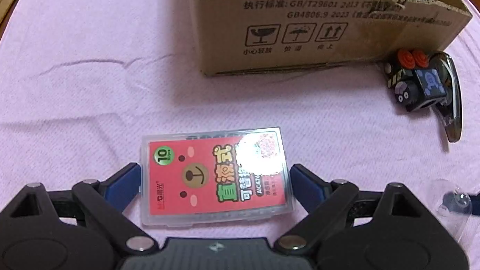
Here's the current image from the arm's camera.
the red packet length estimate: 8 centimetres.
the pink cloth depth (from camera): 19 centimetres.
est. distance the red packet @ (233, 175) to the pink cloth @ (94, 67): 14 centimetres.
